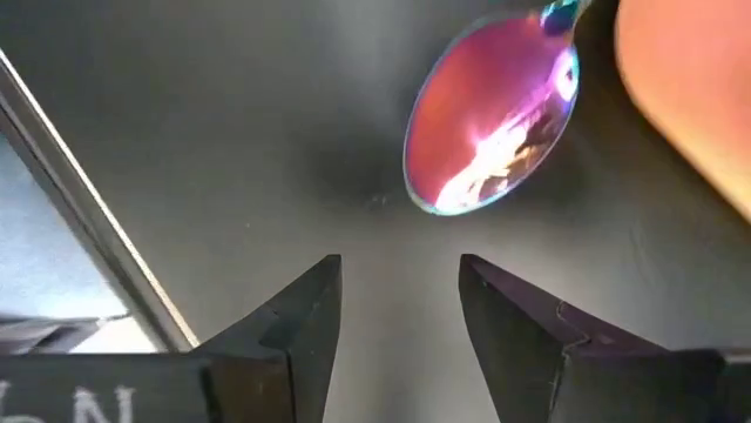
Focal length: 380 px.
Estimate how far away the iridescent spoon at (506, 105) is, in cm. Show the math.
Real size ≈ 3.8 cm
Edge pixels: (426, 78), (566, 125)
Size in the image = sqrt((566 - 426)^2 + (125 - 78)^2) = 148 px
Distance = focal length * real size / size in the image = 380 * 3.8 / 148 = 9.8 cm
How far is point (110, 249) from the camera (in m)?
0.167
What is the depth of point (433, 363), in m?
0.156
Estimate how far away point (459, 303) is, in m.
0.147
